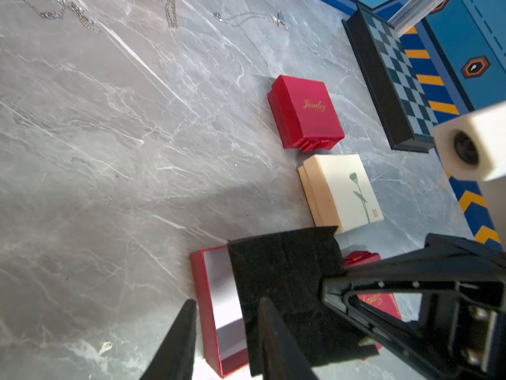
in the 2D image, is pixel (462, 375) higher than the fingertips No.
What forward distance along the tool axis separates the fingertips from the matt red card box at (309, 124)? Approx. 21 cm.
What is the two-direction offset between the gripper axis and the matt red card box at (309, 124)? 10 cm right and 3 cm up.
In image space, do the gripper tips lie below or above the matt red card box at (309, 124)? Below.
